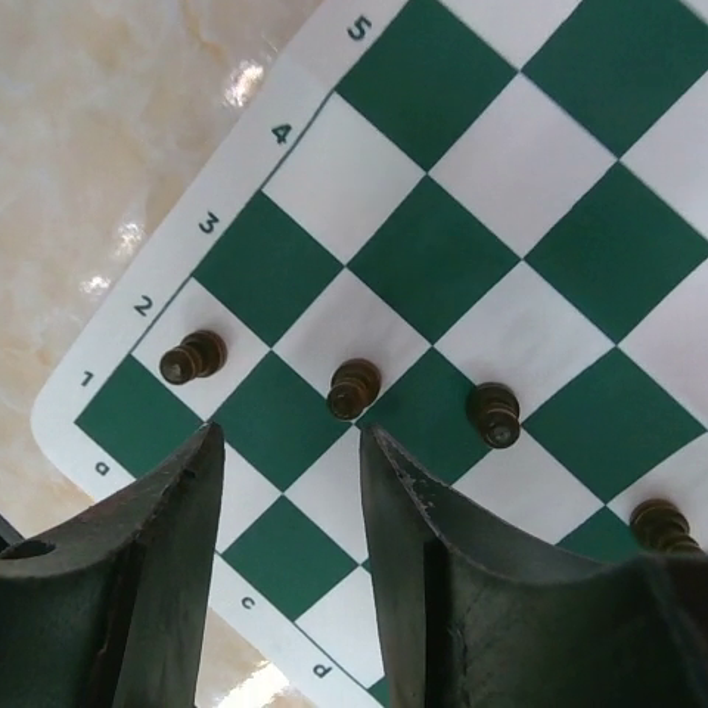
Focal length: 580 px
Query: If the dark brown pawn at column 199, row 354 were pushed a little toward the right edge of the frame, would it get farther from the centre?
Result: no
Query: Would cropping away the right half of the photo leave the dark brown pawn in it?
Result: yes
